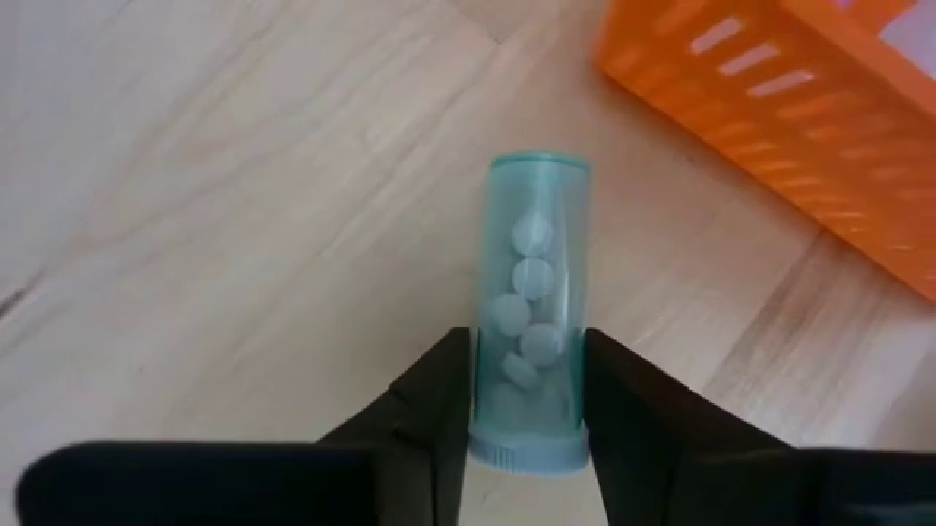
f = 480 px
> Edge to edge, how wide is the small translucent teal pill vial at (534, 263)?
23 mm
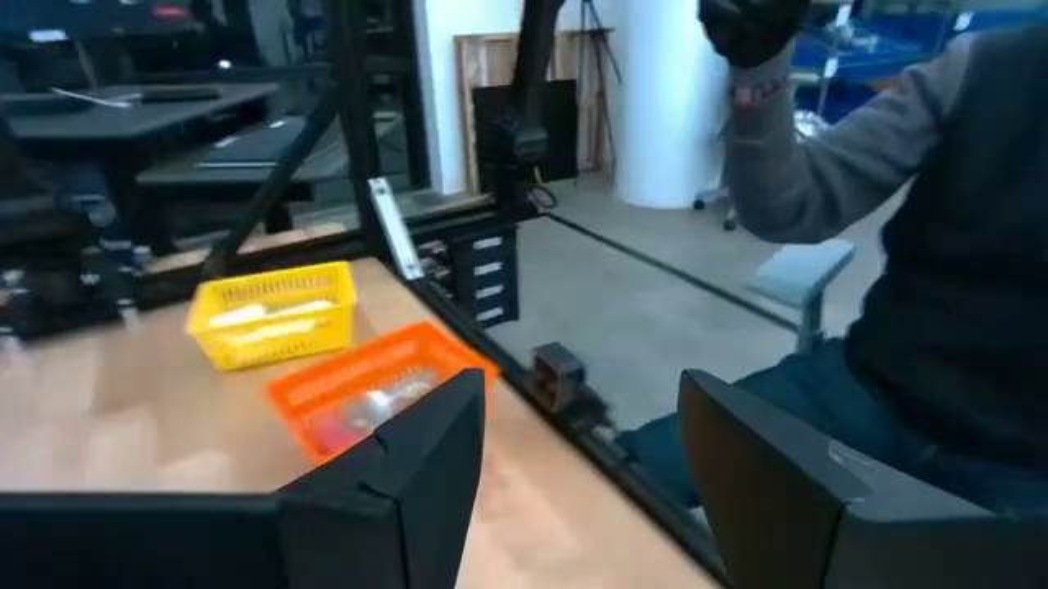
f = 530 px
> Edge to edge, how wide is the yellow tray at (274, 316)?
160 mm
